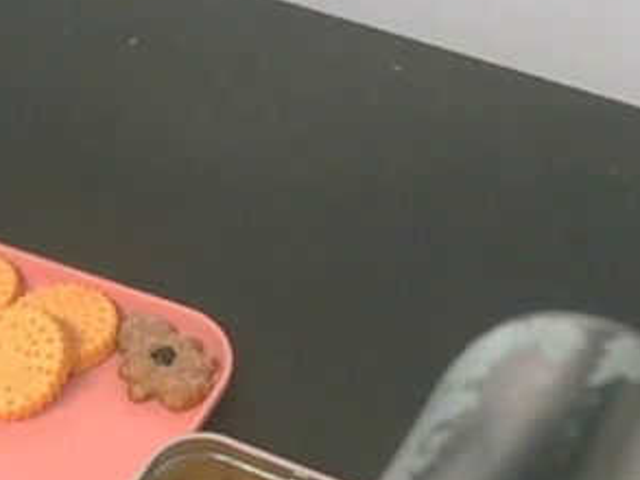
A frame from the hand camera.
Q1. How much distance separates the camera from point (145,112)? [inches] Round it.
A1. About 22 in.

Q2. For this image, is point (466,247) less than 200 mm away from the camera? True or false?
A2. False.

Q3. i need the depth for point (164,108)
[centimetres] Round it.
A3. About 57 cm.

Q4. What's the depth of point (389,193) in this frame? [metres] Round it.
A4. About 0.53 m.

